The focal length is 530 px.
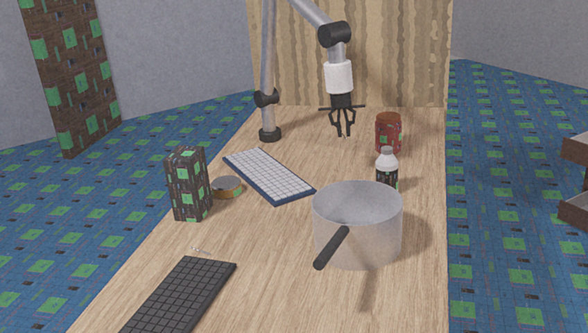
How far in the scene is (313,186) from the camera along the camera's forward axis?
1.471 meters

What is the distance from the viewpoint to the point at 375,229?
1078 millimetres

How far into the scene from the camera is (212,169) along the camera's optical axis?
1.618 m

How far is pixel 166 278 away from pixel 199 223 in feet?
0.802

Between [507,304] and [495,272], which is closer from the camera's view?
[507,304]

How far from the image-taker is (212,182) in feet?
4.796

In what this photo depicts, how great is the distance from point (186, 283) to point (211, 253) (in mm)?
131

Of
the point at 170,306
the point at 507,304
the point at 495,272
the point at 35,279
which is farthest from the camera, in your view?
the point at 35,279

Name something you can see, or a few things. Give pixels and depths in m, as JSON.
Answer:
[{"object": "jar", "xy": [388, 131], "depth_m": 1.577}, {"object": "pot", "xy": [358, 238], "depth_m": 1.084}, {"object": "box", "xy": [188, 183], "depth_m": 1.297}, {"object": "keyboard", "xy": [181, 297], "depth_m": 1.062}]

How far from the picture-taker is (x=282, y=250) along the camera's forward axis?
121.1cm

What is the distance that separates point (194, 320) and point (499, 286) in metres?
1.736

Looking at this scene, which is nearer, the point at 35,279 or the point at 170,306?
the point at 170,306

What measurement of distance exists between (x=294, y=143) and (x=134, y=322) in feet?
2.912

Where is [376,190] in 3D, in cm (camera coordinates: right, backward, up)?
(19.2, -123.7, -5.6)

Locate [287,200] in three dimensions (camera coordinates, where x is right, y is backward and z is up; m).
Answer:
(-0.017, -1.394, -0.090)

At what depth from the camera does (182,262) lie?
1.167 metres

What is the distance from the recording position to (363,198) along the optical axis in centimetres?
126.0

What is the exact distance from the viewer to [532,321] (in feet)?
6.991
